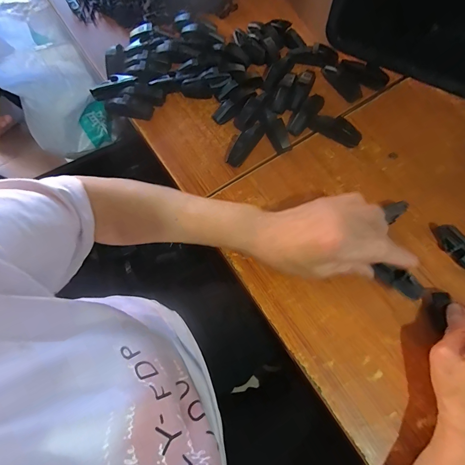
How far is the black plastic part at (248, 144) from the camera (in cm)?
39.9
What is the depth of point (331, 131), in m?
0.40
